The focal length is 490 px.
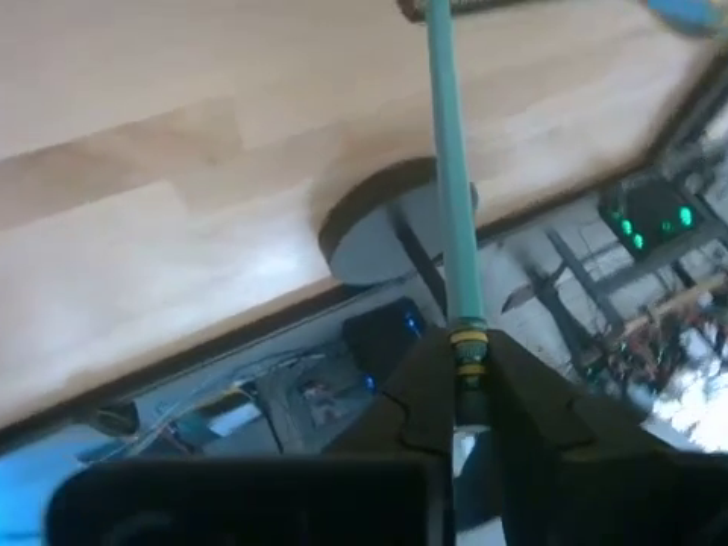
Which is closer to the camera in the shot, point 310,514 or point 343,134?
point 310,514

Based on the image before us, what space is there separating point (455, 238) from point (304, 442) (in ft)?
11.27

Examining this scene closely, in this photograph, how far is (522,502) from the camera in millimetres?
67

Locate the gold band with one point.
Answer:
(469,337)

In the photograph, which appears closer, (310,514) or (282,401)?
(310,514)

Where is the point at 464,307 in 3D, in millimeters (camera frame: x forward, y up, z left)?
(103, -7, -22)

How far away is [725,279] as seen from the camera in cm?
355.7

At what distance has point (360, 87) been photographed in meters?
0.31

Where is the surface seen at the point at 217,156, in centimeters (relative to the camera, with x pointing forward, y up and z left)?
(30.9, 7.2, 8.9)

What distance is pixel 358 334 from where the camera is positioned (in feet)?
10.21

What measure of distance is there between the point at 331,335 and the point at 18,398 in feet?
9.11

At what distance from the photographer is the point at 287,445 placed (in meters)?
3.37

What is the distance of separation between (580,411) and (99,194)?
302 millimetres

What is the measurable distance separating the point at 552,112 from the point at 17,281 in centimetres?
43.6

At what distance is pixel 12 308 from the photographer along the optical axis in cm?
34.9

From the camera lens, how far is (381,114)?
34.1 centimetres

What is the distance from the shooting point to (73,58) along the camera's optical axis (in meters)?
0.22

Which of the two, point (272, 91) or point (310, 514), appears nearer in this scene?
point (310, 514)
